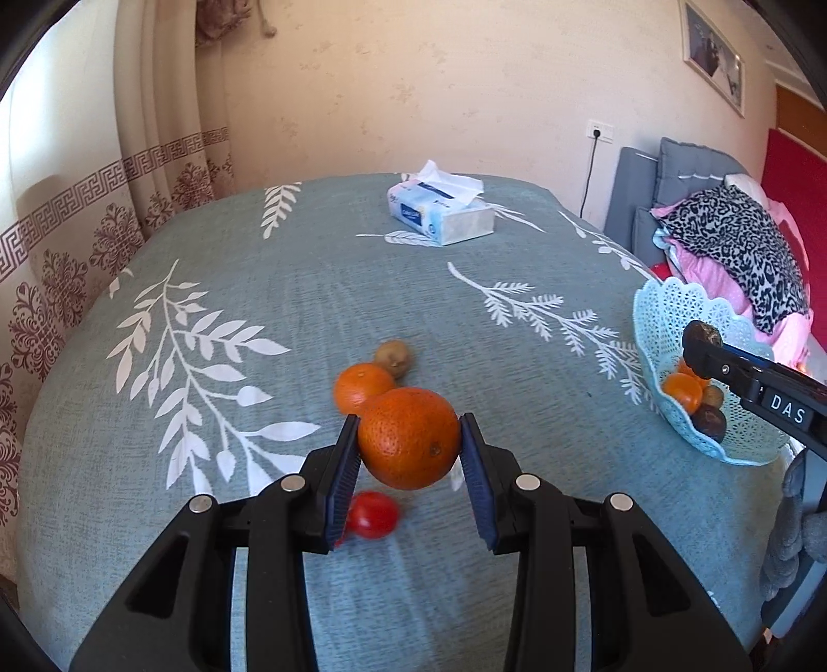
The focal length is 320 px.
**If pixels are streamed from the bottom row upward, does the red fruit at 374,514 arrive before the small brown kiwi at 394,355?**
Yes

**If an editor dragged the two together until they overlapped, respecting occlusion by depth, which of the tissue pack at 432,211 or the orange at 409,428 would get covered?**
The tissue pack

